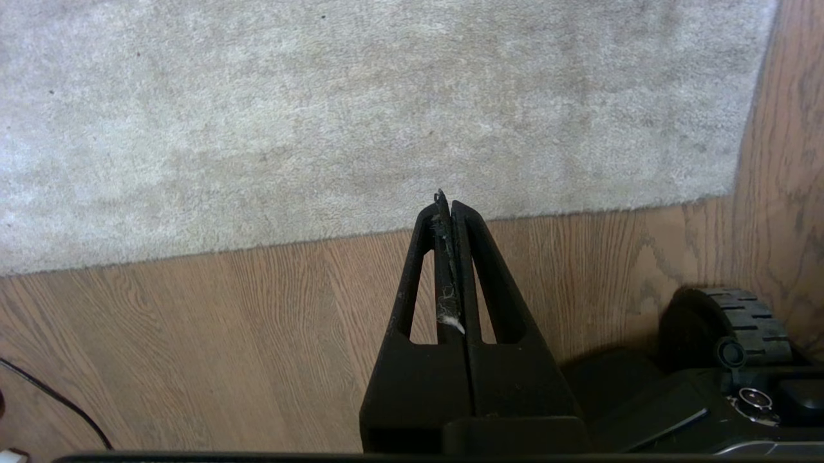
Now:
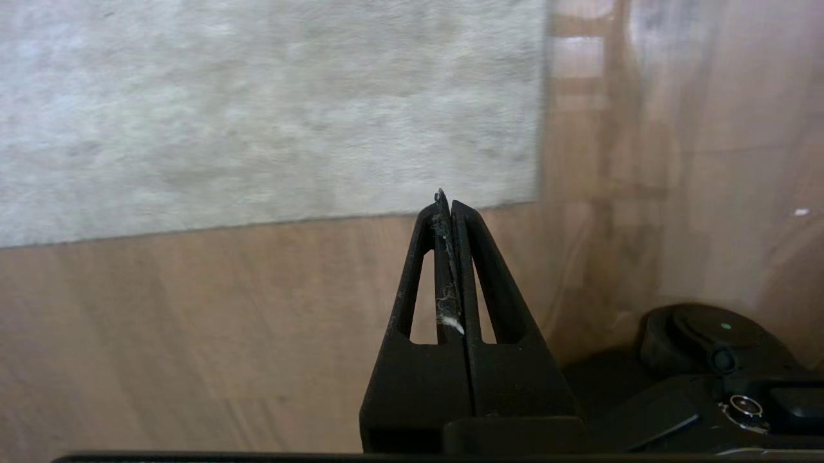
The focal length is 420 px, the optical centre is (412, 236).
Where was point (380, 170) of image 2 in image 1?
[580, 168]
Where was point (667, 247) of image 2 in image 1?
out of view
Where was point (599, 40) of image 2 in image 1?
out of view
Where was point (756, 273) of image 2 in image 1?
out of view
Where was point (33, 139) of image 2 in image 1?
[224, 147]
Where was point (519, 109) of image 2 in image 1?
[733, 102]
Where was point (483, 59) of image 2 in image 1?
[704, 52]
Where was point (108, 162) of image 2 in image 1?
[298, 167]
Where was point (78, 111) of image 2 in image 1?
[275, 116]
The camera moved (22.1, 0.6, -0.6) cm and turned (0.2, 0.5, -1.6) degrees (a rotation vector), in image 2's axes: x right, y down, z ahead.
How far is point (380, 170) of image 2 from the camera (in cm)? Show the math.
Same point in image 1: (580, 168)
Lens distortion: small
Corrected for the turn = (580, 168) rotated by (-0.2, -0.5, 1.6) degrees = (577, 174)
Shift in x = 577 − 380 = 197 px
Pixels from centre = 577 − 412 = 165 px
Depth = (focal length × move right − pixels from centre × move ahead) ÷ shift = (420 × 22.1 − 165 × (-0.6)) ÷ 197 = (9282 − (-99)) ÷ 197 = 9381 ÷ 197 = 47.6 cm
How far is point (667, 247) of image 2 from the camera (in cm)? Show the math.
Same point in image 1: out of view, so can't triangulate
Estimated depth ≈ 51.4 cm
